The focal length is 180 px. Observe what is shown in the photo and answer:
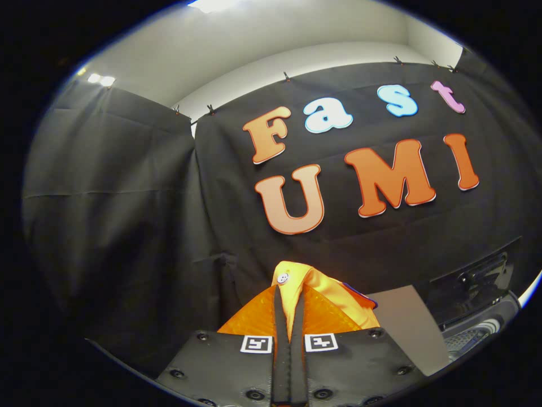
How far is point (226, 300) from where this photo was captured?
0.784 m

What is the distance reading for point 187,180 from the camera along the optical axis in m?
0.865

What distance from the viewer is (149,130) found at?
2.167ft

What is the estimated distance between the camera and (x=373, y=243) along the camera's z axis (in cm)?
65.9

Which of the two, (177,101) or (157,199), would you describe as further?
(177,101)

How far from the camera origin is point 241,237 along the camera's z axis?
0.897 meters

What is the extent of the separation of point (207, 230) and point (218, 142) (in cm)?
56.9

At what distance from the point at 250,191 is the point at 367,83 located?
965 mm

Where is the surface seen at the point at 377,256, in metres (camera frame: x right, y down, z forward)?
(0.452, 0.263, 0.647)

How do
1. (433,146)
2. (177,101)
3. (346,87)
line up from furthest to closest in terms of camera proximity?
(177,101) > (346,87) > (433,146)

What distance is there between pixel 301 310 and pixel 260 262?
2.750ft

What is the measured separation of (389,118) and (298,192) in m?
0.625

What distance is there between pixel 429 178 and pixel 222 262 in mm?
1097

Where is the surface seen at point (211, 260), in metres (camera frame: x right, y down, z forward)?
(-0.295, 0.312, 0.812)

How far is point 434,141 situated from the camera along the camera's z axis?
53.4 cm

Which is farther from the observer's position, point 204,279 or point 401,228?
point 204,279

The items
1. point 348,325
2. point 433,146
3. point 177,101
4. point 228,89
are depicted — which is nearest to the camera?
point 348,325

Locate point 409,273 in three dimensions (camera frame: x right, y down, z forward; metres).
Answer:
(0.610, 0.365, 0.577)

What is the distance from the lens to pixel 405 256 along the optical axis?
592 millimetres

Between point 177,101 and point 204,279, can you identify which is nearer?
point 204,279

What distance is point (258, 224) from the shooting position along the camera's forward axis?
0.882 meters

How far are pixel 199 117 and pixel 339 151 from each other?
3.258 ft

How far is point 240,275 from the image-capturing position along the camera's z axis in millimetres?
868
